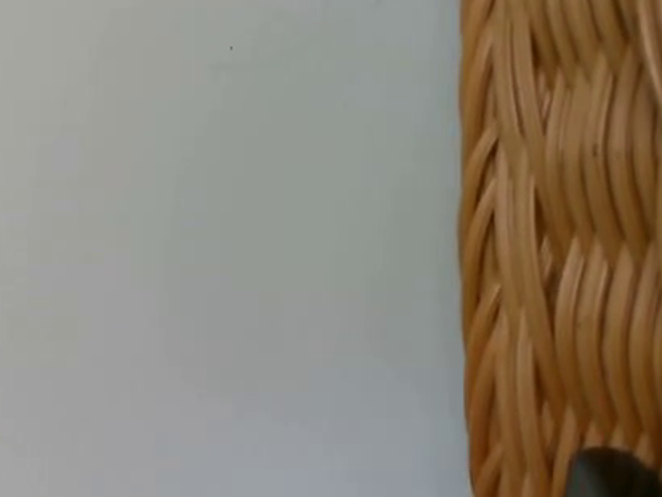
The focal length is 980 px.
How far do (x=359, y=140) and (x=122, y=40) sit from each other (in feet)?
0.25

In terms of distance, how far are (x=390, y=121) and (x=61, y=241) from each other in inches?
4.22

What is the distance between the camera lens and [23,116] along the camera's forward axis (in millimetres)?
255

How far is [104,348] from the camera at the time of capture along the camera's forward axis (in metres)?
0.27

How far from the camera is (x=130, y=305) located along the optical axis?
10.60 inches

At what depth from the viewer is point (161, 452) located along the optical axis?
274mm

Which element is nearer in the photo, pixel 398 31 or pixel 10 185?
pixel 10 185

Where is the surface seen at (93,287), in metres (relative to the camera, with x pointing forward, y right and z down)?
(0.265, -0.064, 0.011)

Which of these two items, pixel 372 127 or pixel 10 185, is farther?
pixel 372 127

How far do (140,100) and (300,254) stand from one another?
65 millimetres

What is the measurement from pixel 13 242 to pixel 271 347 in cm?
7.9

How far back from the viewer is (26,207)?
10.07 inches

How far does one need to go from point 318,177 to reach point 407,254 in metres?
0.04

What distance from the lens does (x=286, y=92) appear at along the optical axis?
11.36 inches

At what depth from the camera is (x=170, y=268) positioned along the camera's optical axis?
0.900ft

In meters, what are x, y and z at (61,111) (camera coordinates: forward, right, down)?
(0.259, -0.071, -0.036)

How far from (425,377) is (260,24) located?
0.397 ft

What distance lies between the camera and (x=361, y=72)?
11.81 inches

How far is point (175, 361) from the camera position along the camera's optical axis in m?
0.28

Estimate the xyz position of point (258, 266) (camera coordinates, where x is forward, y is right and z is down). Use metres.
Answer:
(0.286, -0.021, 0.005)
